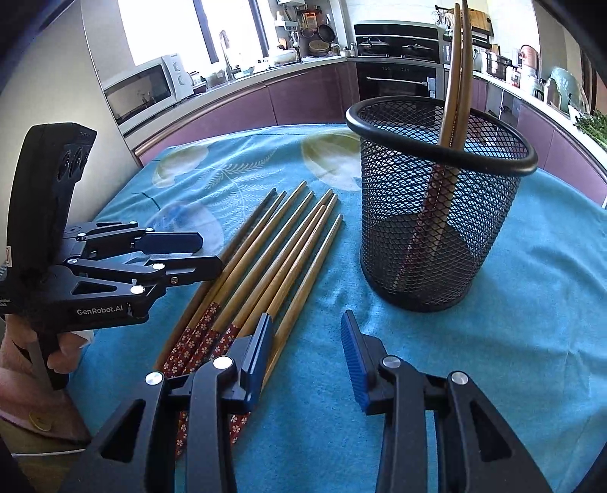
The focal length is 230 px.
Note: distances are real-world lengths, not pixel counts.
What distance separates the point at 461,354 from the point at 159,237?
8.80 inches

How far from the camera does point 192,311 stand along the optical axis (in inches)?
5.82

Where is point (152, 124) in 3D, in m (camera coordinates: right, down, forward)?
(-0.453, -0.410, 0.491)

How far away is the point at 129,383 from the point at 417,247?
7.98 inches

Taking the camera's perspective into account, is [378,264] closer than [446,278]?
No

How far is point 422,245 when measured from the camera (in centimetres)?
9.3

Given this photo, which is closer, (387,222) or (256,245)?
(387,222)

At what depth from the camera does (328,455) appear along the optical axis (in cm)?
8.2

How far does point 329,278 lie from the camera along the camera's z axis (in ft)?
0.487

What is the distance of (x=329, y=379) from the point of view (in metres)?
0.108

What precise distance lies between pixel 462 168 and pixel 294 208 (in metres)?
0.157

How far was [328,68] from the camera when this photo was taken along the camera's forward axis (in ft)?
4.488

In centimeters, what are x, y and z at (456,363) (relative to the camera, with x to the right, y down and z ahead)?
(8.1, 5.4, 9.7)

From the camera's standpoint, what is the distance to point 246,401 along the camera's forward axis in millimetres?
64

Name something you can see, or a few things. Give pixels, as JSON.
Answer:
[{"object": "blue cloth", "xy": [531, 303]}, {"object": "mesh holder", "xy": [436, 212]}, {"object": "windows", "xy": [197, 22]}]

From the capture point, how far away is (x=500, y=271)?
0.122m

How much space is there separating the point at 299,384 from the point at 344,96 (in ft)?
8.059

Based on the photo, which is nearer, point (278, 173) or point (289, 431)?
point (289, 431)
